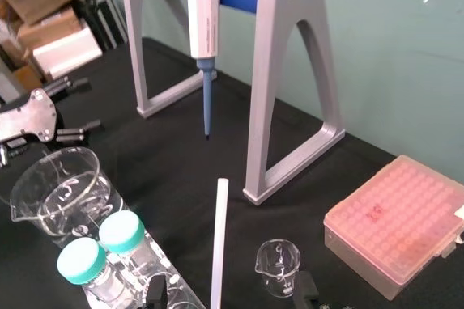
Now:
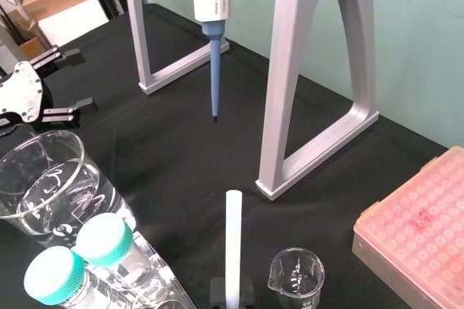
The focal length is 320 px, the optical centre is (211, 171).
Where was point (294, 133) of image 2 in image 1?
[274, 148]
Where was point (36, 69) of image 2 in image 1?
[50, 96]
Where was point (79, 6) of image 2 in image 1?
[73, 37]
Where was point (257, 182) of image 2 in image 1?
[244, 190]
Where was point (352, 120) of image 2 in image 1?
[323, 137]
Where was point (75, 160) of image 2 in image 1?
[90, 173]
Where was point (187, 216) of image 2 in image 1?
[184, 221]
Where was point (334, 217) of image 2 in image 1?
[310, 217]
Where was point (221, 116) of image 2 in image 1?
[212, 134]
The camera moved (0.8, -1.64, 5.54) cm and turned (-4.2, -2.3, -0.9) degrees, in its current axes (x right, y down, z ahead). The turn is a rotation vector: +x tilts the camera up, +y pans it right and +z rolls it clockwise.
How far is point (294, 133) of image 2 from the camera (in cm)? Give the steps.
Same point in image 1: (274, 148)
Lens distortion: small
With the camera's turn undone = (274, 148) rotated by (4.2, 2.3, 0.9) degrees = (289, 125)
Shift in y = 125 − 133 = -8 px, too small to triangulate
Depth by eye ≈ 38.7 cm
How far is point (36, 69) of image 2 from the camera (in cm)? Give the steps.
Same point in image 1: (50, 96)
Lens distortion: small
With the camera's turn undone = (50, 96) rotated by (4.2, 2.3, 0.9) degrees = (64, 70)
Shift in x = 64 − 36 = 28 px
Pixels from centre = 64 − 211 = -147 px
Depth = (focal length × move right − pixels from centre × move ahead) ÷ shift = (320 × 0.8 − (-147) × 5.54) ÷ 28 = (256 − (-814.38)) ÷ 28 = 1070.38 ÷ 28 = 38.2 cm
